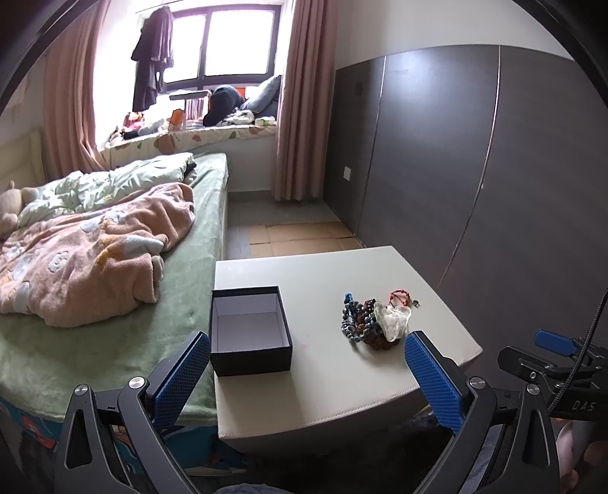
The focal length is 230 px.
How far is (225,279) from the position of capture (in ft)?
1.451

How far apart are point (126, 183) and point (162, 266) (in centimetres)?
61.6

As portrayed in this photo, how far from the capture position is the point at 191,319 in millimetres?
354

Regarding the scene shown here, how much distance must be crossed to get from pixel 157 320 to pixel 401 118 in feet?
3.989

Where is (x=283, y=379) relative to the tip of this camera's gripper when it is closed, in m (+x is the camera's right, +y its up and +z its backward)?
(-0.030, -0.120, -0.158)

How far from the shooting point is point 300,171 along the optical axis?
5.675 ft

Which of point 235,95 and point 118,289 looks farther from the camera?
point 235,95

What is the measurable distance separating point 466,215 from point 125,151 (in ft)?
7.379

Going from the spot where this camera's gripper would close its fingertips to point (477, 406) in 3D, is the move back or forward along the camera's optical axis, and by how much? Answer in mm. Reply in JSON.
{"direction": "back", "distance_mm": 81}

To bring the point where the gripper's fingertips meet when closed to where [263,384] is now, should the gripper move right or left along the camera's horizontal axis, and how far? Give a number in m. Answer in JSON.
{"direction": "left", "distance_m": 0.055}

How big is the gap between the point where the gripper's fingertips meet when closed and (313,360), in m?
0.215

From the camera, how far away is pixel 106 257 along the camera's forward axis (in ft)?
1.015

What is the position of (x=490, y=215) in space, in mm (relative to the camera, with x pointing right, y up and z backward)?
(599, 158, -574)

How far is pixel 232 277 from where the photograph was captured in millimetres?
449

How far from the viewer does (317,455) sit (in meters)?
0.497

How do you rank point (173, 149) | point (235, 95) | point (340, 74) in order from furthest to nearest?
point (235, 95) > point (173, 149) > point (340, 74)

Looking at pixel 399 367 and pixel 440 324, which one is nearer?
pixel 399 367

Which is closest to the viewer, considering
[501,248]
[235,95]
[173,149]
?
[501,248]

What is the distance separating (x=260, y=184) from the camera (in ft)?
6.150

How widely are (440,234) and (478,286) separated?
0.878ft

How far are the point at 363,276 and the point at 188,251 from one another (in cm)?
40.7

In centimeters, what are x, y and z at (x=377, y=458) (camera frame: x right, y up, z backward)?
(21.2, -57.3, -48.7)

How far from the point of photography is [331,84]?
1417 mm

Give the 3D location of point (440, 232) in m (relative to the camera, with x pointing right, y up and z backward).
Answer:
(0.534, 0.125, -0.817)

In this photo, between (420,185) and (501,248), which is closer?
(501,248)

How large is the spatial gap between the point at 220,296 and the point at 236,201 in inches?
67.50

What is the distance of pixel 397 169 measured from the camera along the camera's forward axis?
1.019 metres
